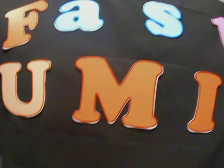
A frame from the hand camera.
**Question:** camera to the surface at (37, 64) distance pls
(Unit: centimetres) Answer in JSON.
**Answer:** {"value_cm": 74}

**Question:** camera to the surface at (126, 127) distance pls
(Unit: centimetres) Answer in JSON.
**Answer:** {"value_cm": 69}

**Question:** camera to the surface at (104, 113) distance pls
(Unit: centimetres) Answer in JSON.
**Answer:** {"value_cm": 70}

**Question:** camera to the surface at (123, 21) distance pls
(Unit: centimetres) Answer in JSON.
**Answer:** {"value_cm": 72}

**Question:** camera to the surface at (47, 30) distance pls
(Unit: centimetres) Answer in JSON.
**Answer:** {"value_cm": 75}

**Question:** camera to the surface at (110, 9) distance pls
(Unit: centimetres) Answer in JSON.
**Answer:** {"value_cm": 74}

